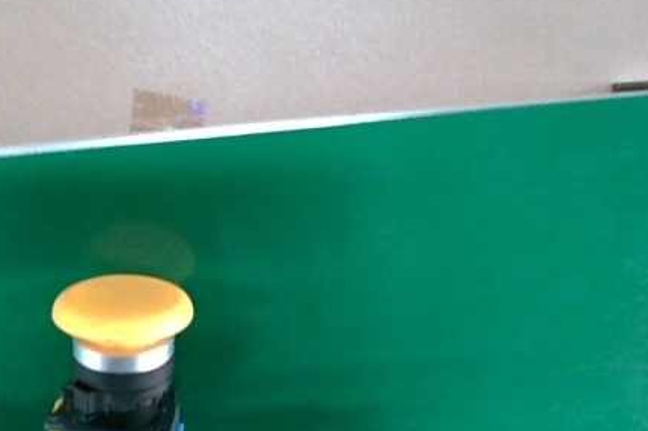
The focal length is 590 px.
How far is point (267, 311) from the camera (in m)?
0.186
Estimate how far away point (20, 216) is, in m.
0.172
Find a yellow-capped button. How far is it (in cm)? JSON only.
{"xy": [124, 315], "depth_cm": 15.6}
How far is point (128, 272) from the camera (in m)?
0.179
